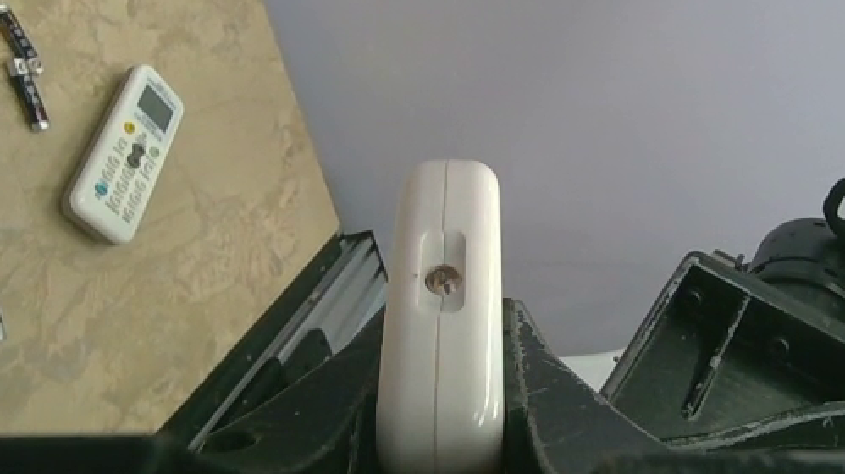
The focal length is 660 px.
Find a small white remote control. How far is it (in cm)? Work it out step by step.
Location: (105, 198)
Edge pixels: (95, 138), (159, 169)
Span in the image = sqrt((159 - 95)^2 + (169 - 138)^2) = 71 px
Physical span ≈ 4.7 cm
Depth = focal length * physical span / span in the image = 660 * 4.7 / 71 = 43.7 cm
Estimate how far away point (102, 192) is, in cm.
40.4
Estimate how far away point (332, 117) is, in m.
0.76
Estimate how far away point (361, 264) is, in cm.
79.0
